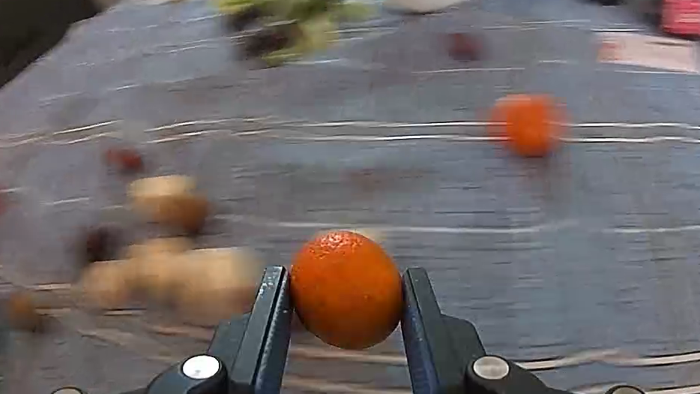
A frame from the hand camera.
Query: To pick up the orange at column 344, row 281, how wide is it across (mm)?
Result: ~28 mm
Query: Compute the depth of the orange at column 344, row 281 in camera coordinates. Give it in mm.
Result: ~111 mm
